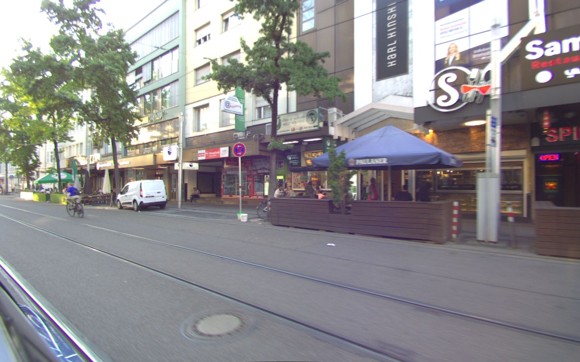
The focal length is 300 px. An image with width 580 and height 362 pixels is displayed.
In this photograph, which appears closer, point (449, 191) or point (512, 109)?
point (512, 109)

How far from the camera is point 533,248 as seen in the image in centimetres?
681

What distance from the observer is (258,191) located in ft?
64.3

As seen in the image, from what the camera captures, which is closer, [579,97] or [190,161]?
[579,97]

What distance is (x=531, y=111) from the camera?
29.6ft

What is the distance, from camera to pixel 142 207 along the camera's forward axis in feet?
58.8

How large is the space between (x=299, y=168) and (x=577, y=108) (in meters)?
11.2

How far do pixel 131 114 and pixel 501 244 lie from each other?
78.0ft

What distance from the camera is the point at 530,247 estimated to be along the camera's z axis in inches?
271

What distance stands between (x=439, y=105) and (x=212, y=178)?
1990 centimetres

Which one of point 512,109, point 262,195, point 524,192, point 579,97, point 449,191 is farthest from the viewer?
point 262,195

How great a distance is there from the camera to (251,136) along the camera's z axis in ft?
52.4

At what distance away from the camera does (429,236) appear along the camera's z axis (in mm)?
7681

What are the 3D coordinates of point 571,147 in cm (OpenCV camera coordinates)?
(931, -102, 981)

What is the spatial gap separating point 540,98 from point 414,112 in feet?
11.5

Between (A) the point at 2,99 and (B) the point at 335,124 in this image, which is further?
(A) the point at 2,99

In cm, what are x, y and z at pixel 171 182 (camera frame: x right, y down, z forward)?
(-994, 22, 2617)

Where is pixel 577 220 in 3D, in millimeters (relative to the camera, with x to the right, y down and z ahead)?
(5706, 773, 5892)

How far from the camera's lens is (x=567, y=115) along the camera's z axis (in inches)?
355

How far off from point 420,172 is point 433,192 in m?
1.16

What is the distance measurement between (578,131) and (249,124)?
50.8 feet

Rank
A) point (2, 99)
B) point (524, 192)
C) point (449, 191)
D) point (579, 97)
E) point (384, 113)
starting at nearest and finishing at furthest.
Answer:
1. point (579, 97)
2. point (524, 192)
3. point (449, 191)
4. point (384, 113)
5. point (2, 99)

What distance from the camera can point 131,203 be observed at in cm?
1844
